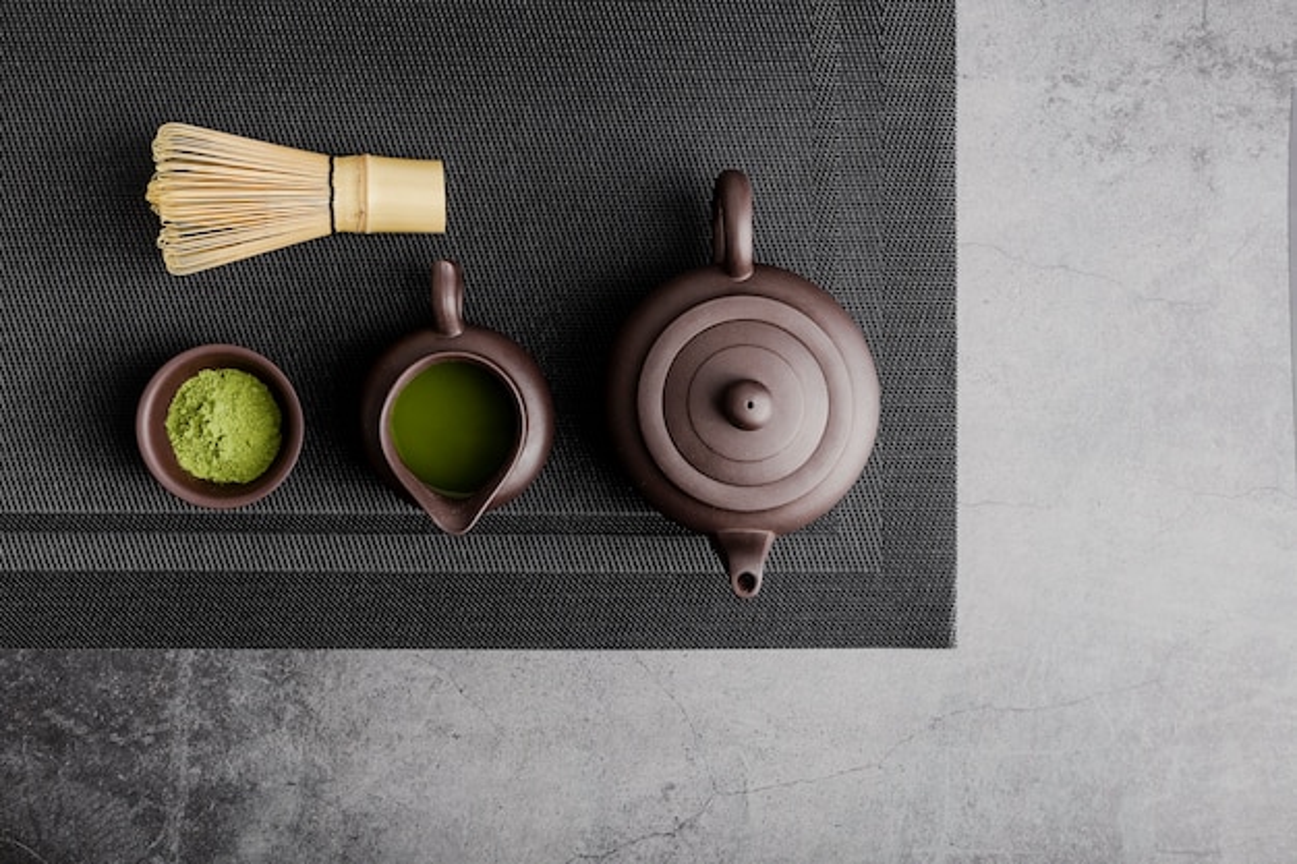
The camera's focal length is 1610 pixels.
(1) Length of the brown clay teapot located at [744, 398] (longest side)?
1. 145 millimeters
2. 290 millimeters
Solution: 1
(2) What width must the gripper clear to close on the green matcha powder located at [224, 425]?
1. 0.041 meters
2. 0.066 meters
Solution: 1
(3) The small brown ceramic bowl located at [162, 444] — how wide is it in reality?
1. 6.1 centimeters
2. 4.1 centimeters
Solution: 1
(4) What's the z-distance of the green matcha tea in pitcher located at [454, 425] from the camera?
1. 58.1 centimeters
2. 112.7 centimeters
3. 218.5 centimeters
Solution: 1
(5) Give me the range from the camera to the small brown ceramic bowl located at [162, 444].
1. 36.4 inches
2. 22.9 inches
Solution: 2
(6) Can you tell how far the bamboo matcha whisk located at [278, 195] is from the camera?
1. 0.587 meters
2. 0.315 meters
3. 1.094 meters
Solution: 1
